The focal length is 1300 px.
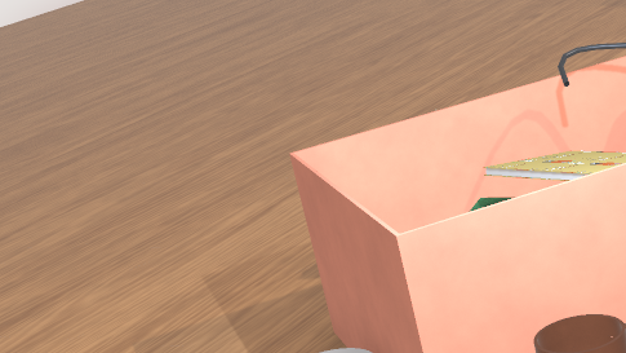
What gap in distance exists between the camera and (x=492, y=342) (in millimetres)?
1130

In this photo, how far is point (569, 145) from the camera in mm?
1548

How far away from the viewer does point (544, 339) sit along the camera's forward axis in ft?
3.606

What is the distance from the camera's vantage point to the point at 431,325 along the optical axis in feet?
3.652

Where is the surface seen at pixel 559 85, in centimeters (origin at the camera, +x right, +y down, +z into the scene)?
(29.2, -10.7, 153.0)

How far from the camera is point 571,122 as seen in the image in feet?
5.062

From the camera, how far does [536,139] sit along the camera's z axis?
5.039 feet

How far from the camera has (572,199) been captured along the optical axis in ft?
3.684

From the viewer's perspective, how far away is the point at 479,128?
1.516m
